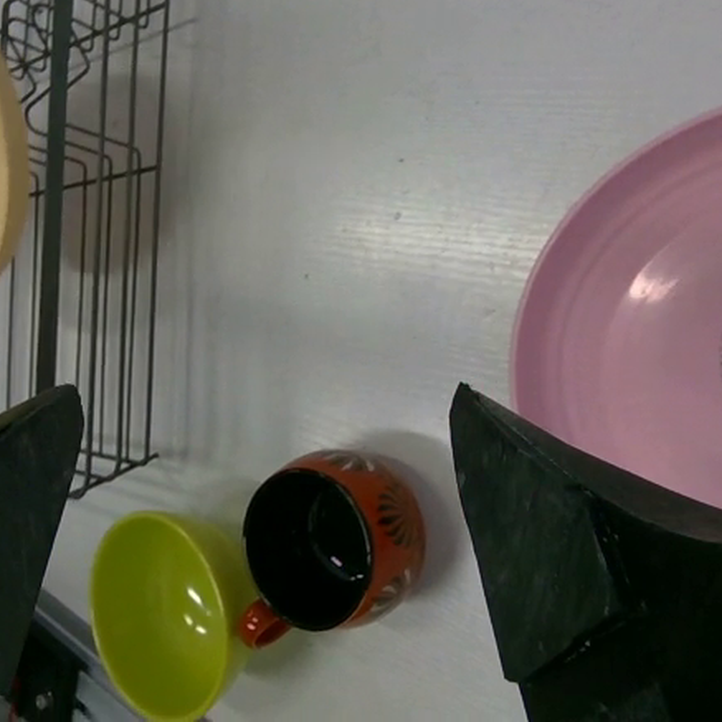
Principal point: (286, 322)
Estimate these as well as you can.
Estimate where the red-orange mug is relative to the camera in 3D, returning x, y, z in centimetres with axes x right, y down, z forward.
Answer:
[2.4, 10.5, 33.7]
